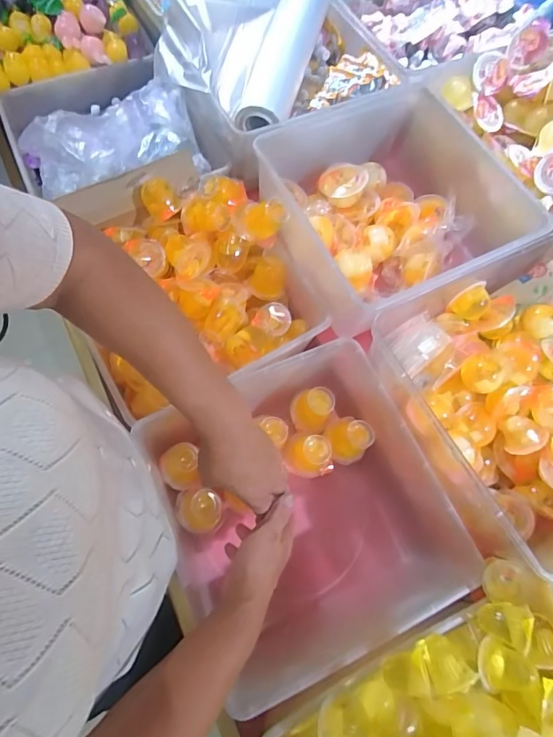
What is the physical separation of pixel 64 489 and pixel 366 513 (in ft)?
1.625

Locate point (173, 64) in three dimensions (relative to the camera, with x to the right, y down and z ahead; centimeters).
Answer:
(-15.4, -45.4, 63.5)

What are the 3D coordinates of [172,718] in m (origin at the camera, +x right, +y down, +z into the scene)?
(-0.079, 0.258, 0.345)

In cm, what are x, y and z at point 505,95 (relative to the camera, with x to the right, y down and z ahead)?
(36.1, -43.9, 74.0)

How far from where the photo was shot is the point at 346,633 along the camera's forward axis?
0.512 metres

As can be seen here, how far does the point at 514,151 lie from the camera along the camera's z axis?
693mm

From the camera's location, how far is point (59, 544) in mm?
239

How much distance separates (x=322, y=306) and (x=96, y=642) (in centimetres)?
46.0

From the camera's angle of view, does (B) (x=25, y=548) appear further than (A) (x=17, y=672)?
Yes

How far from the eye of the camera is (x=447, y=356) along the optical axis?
1.838 feet

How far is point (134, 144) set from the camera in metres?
0.677

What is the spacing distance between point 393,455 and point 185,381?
312 mm

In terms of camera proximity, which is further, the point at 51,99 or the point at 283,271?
the point at 51,99

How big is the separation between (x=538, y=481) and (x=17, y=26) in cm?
101.7

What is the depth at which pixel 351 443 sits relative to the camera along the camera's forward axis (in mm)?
583

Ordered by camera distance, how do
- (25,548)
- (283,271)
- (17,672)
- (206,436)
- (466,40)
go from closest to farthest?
(17,672)
(25,548)
(206,436)
(283,271)
(466,40)

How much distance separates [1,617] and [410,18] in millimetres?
1049

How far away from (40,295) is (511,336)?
54.8cm

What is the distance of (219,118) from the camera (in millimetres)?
641

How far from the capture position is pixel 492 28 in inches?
30.87

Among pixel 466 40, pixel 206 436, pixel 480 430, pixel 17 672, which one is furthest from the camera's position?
pixel 466 40

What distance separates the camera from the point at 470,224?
68.4 cm

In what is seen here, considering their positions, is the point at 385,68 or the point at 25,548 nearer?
the point at 25,548
